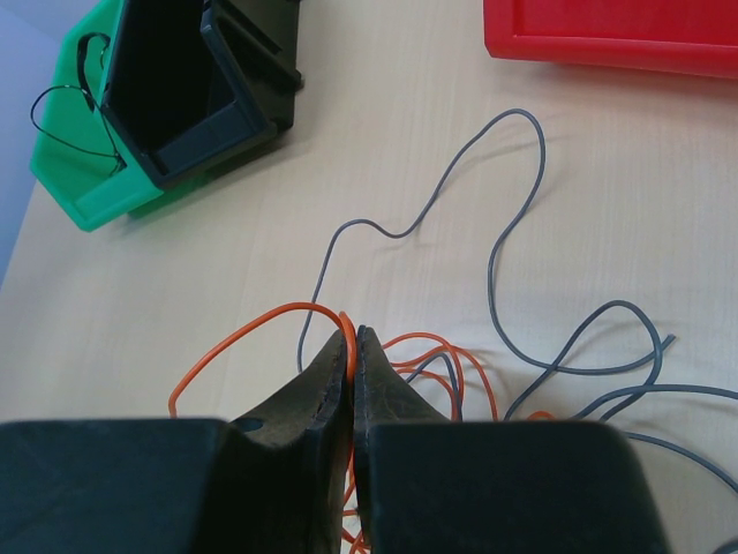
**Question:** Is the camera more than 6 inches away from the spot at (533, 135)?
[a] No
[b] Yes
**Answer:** [b]

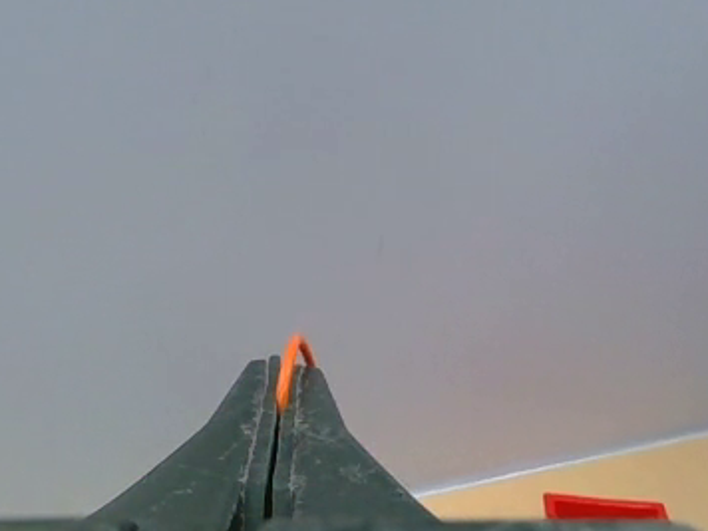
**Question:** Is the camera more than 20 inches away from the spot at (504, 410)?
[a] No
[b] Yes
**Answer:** [b]

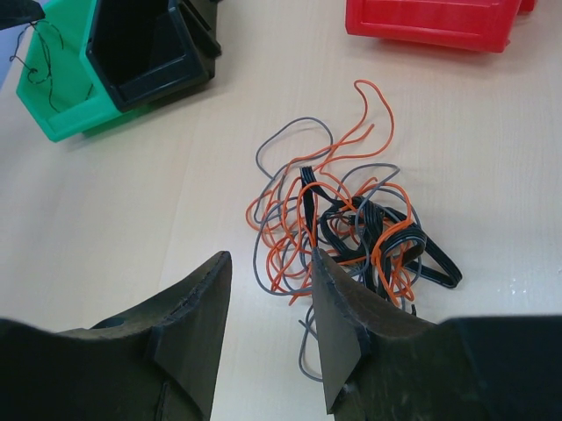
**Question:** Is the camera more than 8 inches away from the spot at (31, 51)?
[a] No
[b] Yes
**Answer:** [b]

